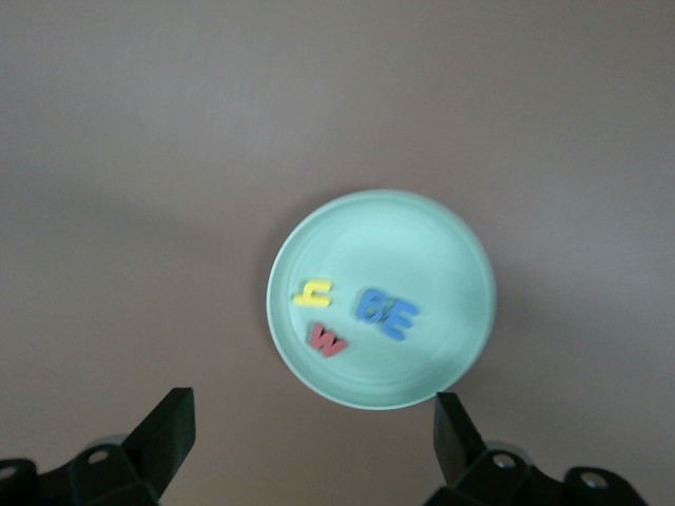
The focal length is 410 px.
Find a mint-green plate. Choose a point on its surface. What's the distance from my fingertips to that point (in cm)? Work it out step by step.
Where the fingertips would meet: at (315, 411), depth ≈ 16.4 cm
Mint-green plate: at (397, 242), depth ≈ 37.4 cm
Forward = object depth - fingertip depth = 37.4 - 16.4 = 21.0 cm
Right of the fingertips ≈ 6.2 cm
Down from the fingertips ≈ -7.5 cm
Total distance = √(forward² + right² + down²) = √(21.0² + 6.2² + (-7.5)²) = 23.1 cm
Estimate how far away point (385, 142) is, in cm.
36.3
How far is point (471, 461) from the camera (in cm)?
11.2
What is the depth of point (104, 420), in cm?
41.5
